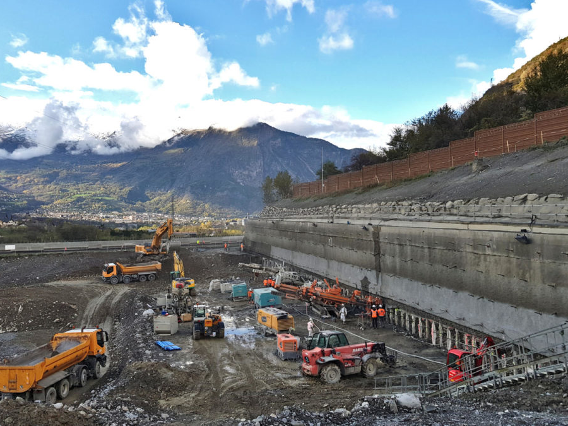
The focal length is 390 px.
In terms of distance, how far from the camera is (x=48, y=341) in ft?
70.8

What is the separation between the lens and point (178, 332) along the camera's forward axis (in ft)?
73.4

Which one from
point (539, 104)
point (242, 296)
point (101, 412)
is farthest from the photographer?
point (539, 104)

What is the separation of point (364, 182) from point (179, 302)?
95.5 ft

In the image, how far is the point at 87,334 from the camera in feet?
49.0

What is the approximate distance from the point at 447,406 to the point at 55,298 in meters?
28.4

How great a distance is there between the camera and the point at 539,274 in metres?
15.4

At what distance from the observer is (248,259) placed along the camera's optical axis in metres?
58.4

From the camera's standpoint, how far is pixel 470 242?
19228 millimetres

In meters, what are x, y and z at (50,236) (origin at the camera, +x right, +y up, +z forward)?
(-39.54, -4.07, 65.87)

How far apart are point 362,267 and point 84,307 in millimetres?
21002

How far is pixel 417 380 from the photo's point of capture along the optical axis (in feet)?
46.4

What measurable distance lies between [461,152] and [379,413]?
29.1 m

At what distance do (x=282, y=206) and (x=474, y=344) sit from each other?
55.6m

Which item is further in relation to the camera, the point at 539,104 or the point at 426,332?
the point at 539,104

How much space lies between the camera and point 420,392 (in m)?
12.8

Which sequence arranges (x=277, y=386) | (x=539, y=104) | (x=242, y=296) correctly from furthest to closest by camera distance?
(x=539, y=104) > (x=242, y=296) > (x=277, y=386)

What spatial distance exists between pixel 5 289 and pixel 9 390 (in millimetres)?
25092

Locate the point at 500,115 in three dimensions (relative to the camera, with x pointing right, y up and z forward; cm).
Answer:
(2341, 1056, 4279)

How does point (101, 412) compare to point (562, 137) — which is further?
point (562, 137)

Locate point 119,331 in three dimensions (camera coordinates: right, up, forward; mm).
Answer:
(-9632, -6954, 22876)

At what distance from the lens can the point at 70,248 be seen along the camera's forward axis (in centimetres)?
5844

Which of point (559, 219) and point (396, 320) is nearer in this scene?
point (559, 219)
